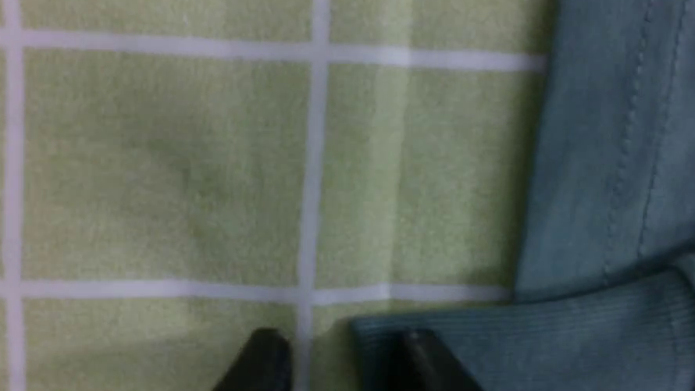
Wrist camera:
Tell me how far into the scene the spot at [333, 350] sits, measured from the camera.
Roughly 12.5 cm.
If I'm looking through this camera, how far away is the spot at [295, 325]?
Roughly 12.3 cm.
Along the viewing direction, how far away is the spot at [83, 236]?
Roughly 11.7 cm.
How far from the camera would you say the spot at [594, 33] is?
Roughly 12.0 cm.
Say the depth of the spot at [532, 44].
Roughly 12.2 cm.
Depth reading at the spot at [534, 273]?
Roughly 12.3 cm.
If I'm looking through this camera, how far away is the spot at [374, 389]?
Roughly 12.1 cm.
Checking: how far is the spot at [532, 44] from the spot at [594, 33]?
Roughly 1.0 cm.
